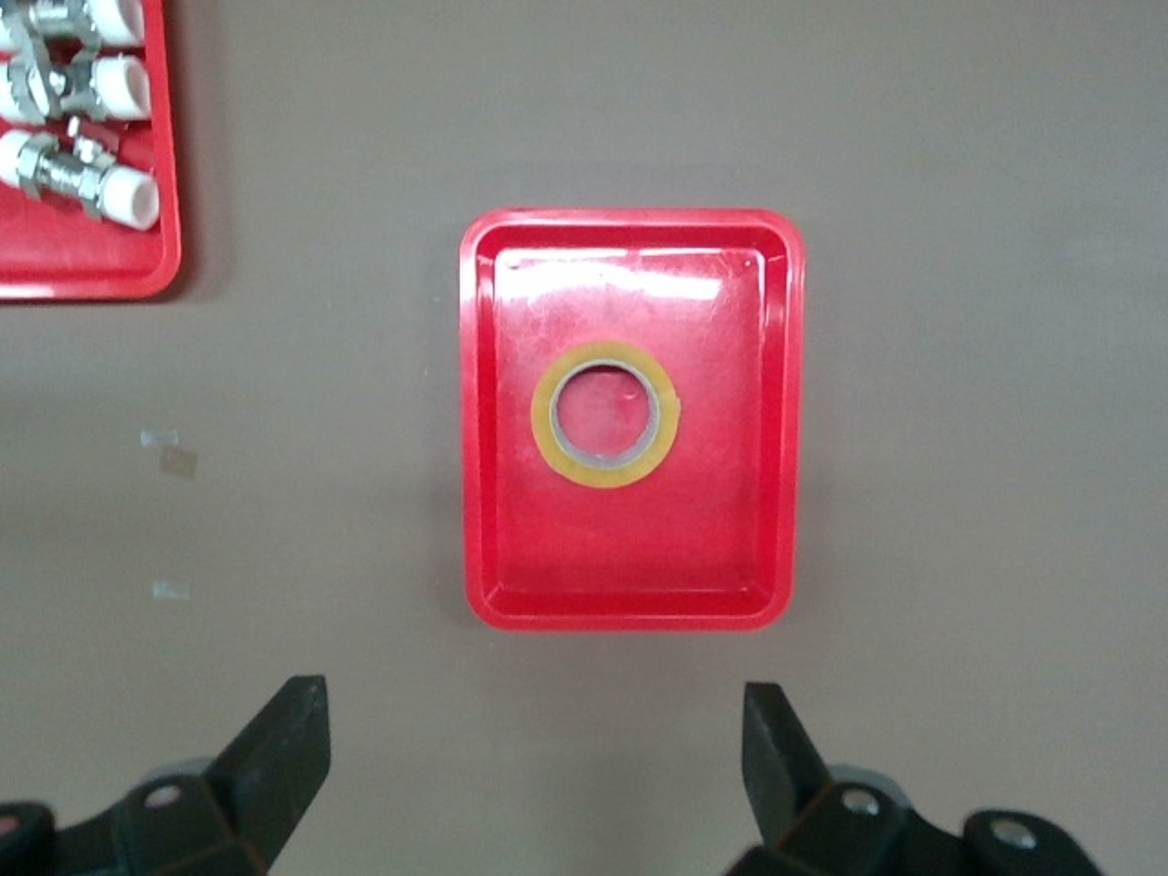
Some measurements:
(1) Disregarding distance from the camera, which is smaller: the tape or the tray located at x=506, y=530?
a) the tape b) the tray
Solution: a
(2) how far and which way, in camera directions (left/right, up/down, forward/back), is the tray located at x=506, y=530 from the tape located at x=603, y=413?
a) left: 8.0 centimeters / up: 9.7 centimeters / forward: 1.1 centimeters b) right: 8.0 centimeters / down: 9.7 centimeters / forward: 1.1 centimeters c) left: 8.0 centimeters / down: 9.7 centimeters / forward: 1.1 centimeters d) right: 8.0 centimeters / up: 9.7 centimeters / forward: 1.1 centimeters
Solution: c
